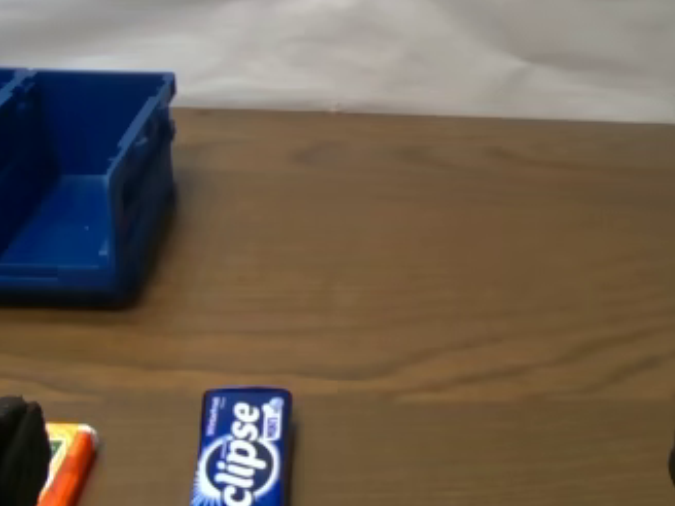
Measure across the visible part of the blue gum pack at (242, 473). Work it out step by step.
True size ≈ 3.6 cm
Endpoints: (196, 473), (290, 475)
Size in the image = √((290 - 196)² + (475 - 473)²) = 94 px
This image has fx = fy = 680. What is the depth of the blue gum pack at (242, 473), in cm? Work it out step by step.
Distance from the camera = focal length · true size / size in the image = 680 · 3.6 / 94 = 26.0 cm
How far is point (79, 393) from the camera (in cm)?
31.8
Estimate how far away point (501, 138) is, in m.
0.60
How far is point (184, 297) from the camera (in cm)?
38.7
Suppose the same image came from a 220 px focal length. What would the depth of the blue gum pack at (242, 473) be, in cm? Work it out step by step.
Distance from the camera = focal length · true size / size in the image = 220 · 3.6 / 94 = 8.4 cm
